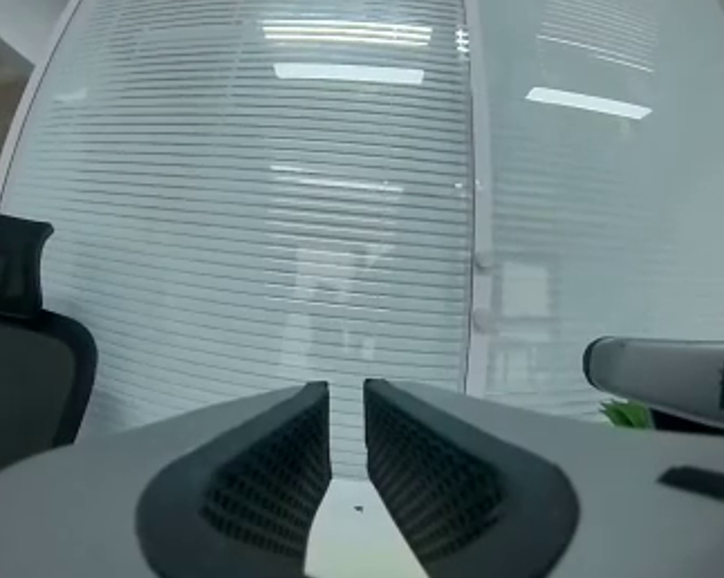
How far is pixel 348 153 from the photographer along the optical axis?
55.3 cm

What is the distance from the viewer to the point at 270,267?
1.798 ft

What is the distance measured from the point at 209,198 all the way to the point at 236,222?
0.233 ft

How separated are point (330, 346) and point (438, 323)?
17.6 centimetres

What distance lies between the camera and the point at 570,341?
552mm

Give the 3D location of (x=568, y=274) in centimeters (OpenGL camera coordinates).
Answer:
(36.0, 1.3, -55.1)

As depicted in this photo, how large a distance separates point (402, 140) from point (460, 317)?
1.055 feet

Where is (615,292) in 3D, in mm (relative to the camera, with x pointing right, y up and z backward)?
(461, -26, -552)

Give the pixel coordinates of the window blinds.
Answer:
[292, 189]

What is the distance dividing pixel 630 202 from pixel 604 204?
0.069m

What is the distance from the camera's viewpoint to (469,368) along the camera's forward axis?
0.541m

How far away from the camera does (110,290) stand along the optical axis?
1.769 ft

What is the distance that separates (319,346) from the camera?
21.66 inches

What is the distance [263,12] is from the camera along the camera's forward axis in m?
0.553

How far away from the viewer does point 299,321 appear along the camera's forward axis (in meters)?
0.549
